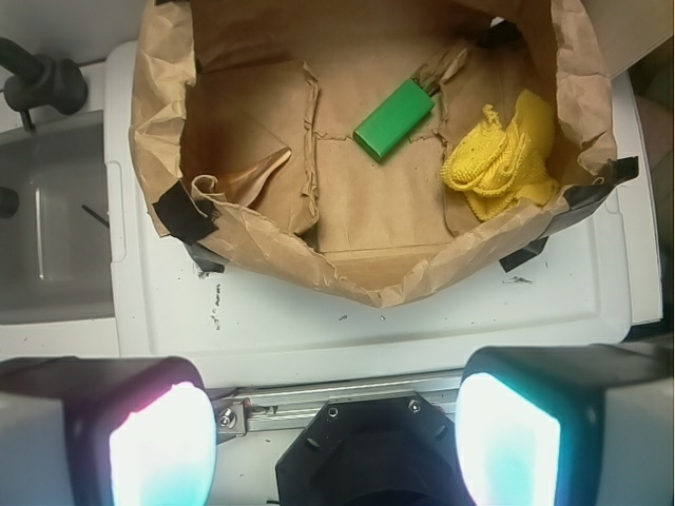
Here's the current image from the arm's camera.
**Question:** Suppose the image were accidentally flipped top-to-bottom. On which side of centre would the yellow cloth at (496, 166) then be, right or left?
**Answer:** Right.

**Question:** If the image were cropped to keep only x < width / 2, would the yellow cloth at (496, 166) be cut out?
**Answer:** Yes.

